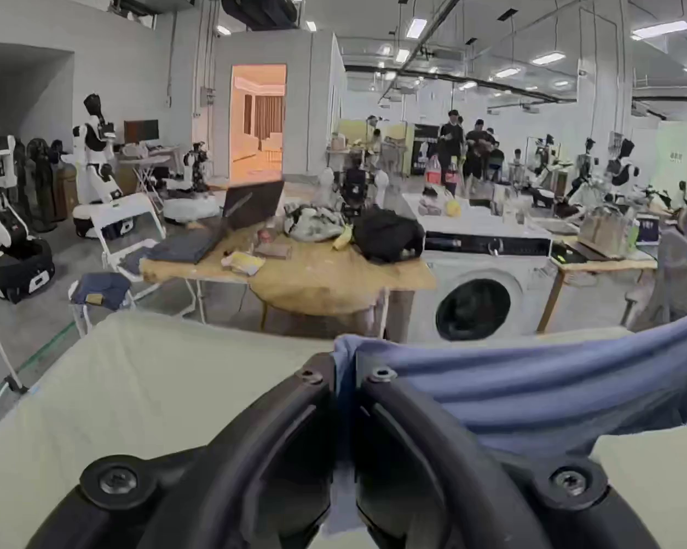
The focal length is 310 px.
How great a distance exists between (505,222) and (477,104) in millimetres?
7138

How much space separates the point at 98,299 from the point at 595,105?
24.559 ft

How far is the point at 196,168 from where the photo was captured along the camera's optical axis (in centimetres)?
301.9

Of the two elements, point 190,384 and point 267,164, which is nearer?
point 190,384

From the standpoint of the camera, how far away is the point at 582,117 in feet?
14.970

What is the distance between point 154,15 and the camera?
353.3 centimetres

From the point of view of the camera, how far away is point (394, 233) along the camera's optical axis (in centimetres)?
106.9

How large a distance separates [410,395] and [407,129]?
269.01 inches

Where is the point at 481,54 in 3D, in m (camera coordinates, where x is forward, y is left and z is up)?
(6.057, -3.644, 5.453)

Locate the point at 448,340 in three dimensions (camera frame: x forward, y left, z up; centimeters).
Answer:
(135.9, -46.9, -31.2)

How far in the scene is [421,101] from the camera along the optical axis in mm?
6582

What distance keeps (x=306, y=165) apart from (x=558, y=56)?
6.152 meters

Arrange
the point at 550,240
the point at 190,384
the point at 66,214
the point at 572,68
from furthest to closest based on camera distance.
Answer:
1. the point at 572,68
2. the point at 66,214
3. the point at 550,240
4. the point at 190,384

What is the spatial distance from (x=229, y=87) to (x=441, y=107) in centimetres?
498.0

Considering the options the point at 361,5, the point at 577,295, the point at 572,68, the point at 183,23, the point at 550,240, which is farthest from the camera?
the point at 361,5

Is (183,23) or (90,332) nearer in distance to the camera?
(90,332)

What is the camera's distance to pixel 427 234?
1130 millimetres

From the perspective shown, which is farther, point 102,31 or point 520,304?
point 102,31

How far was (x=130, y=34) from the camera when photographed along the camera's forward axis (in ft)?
10.360

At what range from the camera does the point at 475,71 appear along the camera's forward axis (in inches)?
252.59

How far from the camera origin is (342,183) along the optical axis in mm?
2299

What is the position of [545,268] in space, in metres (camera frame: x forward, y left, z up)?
(1.173, -0.868, -0.009)

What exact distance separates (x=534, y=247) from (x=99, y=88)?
530.5cm
